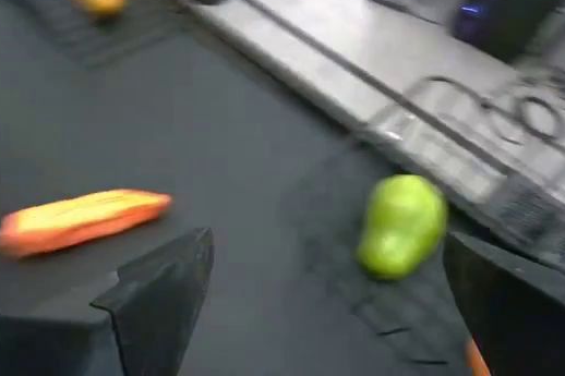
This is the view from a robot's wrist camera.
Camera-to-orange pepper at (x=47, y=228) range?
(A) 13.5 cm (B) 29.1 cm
B
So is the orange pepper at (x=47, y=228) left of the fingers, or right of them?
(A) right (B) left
B
